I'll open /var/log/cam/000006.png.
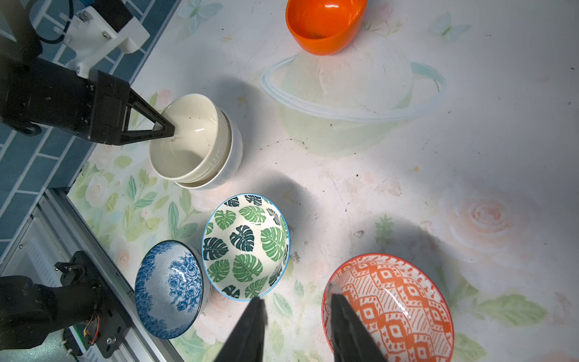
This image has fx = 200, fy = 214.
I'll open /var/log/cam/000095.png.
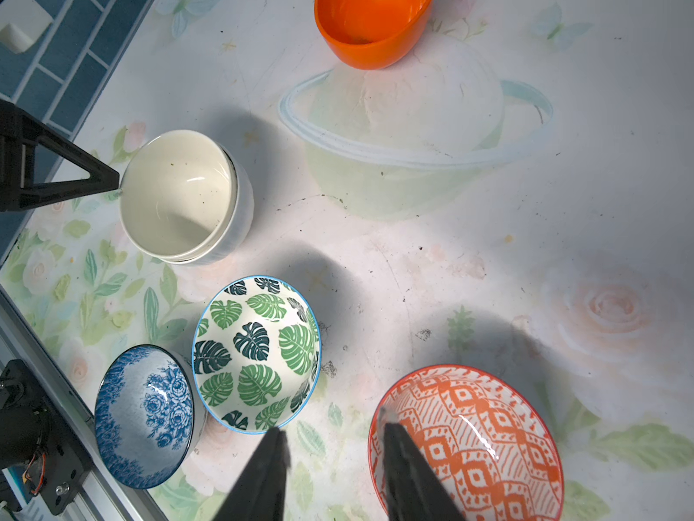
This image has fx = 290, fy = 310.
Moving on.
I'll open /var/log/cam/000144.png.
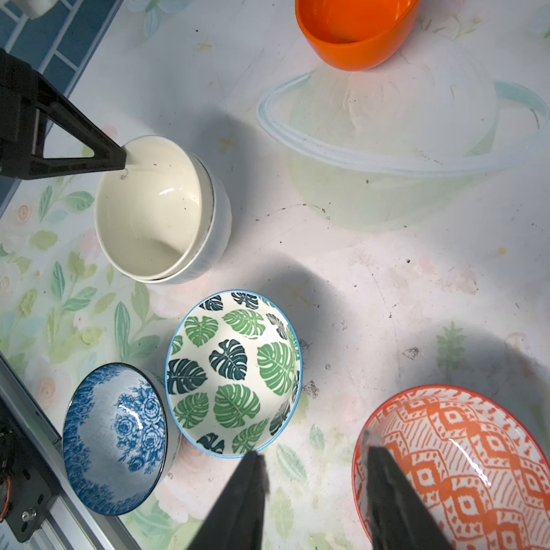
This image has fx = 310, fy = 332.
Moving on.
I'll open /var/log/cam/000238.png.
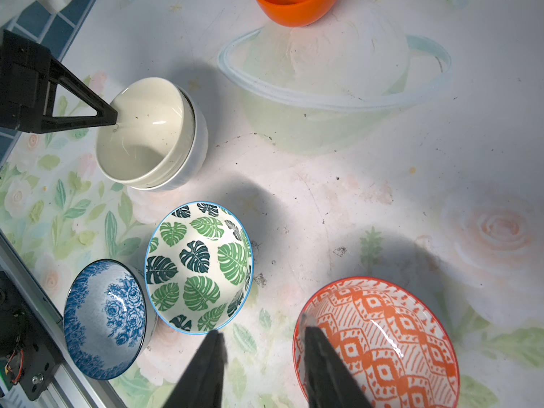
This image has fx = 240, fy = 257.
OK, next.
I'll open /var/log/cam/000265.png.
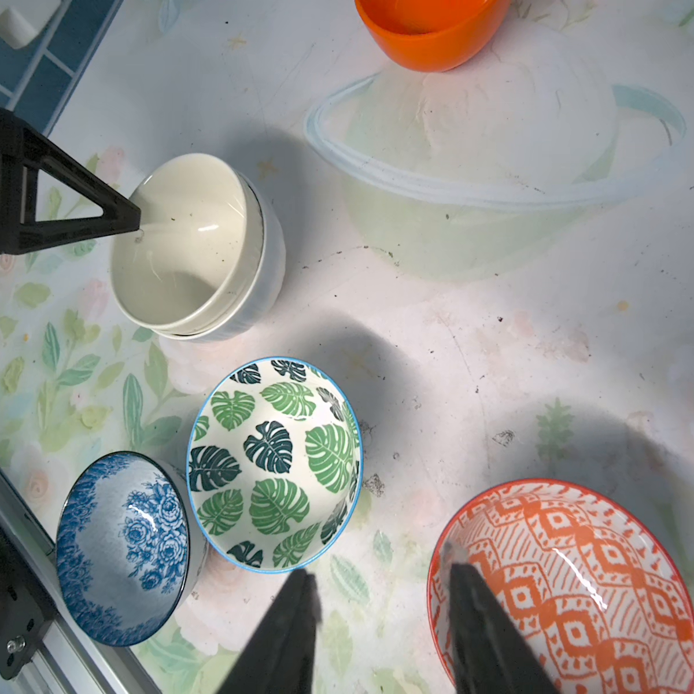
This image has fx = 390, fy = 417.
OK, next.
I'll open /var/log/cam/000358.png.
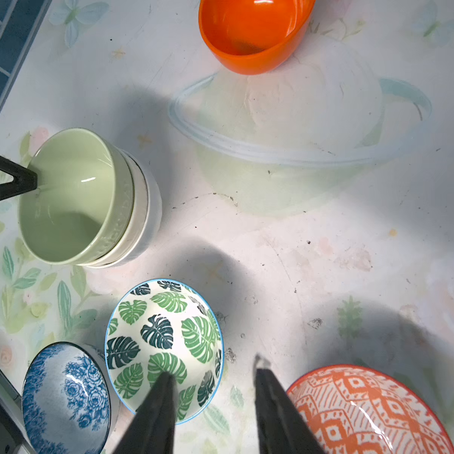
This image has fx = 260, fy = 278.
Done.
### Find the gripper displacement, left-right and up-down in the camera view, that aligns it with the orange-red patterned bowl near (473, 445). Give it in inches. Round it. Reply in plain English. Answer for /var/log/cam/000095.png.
Just 5 inches right and 5 inches down.

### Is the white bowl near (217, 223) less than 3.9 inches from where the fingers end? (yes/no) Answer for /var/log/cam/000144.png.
No.

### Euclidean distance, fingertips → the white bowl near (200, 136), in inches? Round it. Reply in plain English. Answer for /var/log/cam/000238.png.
It measures 8 inches.

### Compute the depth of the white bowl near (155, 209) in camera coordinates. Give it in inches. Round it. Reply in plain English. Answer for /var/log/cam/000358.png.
Maybe 10 inches.

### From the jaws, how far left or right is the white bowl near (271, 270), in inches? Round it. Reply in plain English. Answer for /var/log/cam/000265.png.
3 inches left, more or less.

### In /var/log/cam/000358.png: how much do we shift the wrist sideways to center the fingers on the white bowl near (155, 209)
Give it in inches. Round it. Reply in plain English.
2 inches left.

